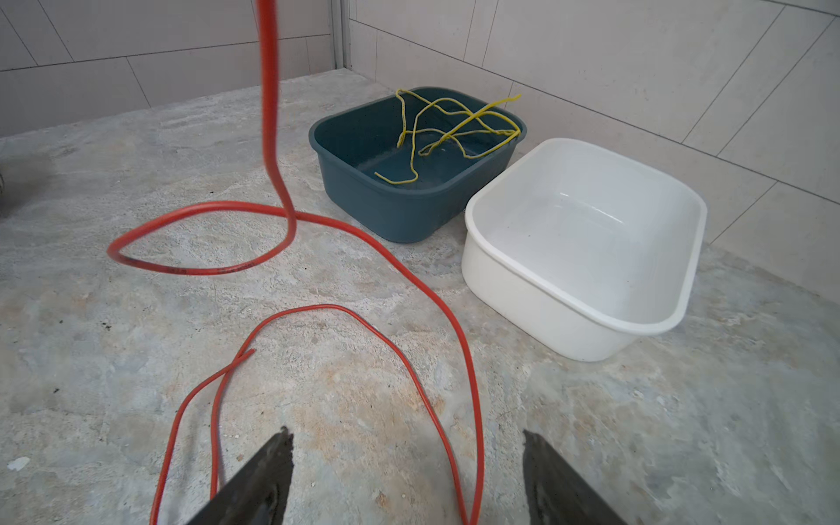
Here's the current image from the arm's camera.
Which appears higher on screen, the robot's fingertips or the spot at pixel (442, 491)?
the robot's fingertips
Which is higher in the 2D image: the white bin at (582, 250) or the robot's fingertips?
the white bin at (582, 250)
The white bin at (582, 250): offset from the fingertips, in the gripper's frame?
19.6 cm right, 2.7 cm down, 23.6 cm forward
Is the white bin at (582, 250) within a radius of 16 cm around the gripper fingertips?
no
